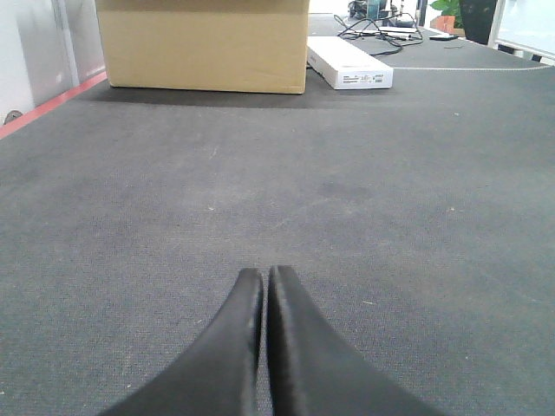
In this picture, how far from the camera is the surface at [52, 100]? Looks like 1005 millimeters.
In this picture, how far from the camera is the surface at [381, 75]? Looks like 1036 millimeters.
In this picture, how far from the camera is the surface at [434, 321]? Looks like 340 millimeters.
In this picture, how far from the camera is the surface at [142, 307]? Looks like 351 millimeters.
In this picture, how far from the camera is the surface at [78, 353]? Looks like 309 millimeters.
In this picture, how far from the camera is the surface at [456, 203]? Looks like 518 millimeters.
